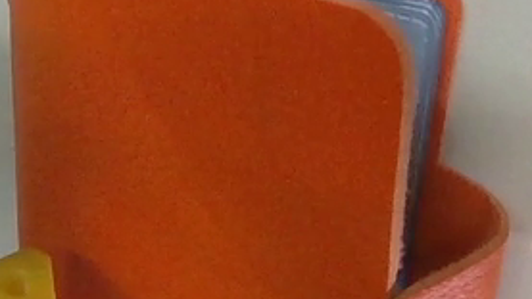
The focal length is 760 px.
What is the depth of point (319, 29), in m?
0.091
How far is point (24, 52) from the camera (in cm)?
11.5
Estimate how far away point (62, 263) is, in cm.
12.1
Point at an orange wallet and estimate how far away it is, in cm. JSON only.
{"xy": [212, 112], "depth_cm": 10.0}
